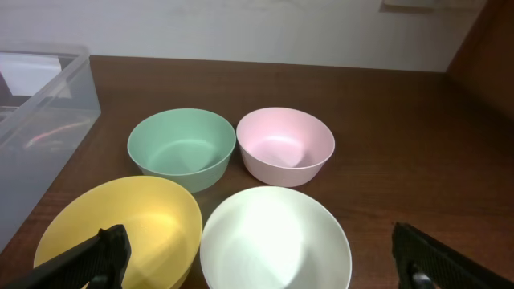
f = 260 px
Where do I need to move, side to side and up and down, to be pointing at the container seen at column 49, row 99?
21.6 cm left, 0.1 cm up.
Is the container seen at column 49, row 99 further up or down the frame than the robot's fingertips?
Up.
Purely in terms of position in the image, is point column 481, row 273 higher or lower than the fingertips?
Lower.
